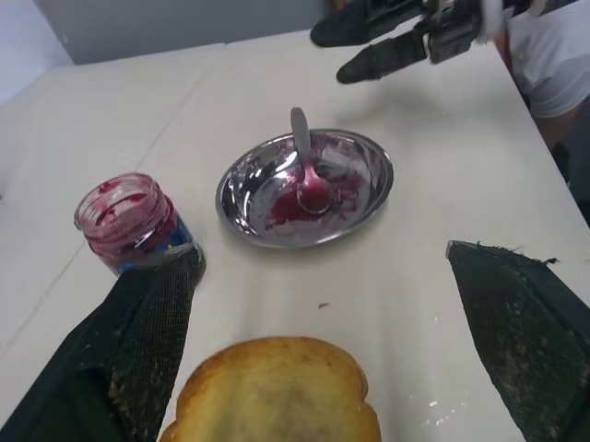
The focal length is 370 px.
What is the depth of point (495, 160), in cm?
29.2
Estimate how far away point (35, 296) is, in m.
0.290
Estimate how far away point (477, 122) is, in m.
0.332
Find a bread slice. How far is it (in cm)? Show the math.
Position in the image: (276, 396)
Edges: (182, 389), (367, 389)
Size in pixels = 367 - 182 = 185 px
Actual size ≈ 9.5 cm
Distance from the camera = focal length · actual size / size in pixels = 370 · 9.5 / 185 = 19.0 cm
